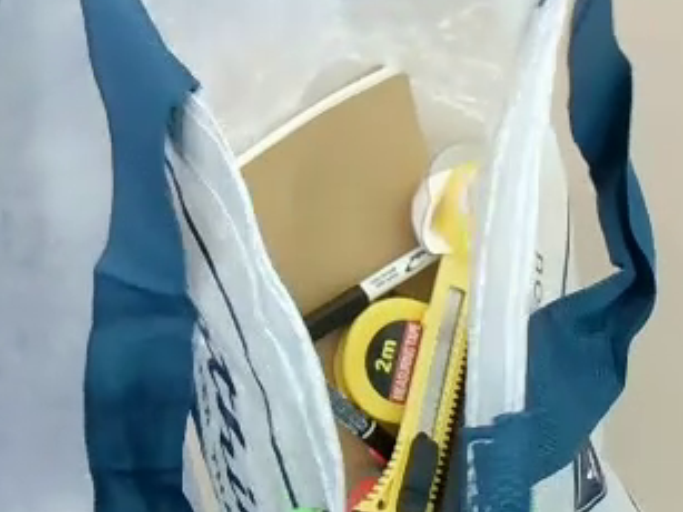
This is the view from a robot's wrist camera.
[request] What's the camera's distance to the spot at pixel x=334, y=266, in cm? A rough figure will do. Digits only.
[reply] 40
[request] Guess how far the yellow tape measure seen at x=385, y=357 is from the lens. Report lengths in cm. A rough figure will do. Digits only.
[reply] 38
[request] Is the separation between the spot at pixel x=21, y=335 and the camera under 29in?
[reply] Nope
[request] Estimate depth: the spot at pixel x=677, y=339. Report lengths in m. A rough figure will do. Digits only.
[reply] 0.40
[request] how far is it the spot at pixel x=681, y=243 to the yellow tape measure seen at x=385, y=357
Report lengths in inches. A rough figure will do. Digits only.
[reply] 7
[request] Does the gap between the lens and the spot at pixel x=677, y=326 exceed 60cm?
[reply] Nope
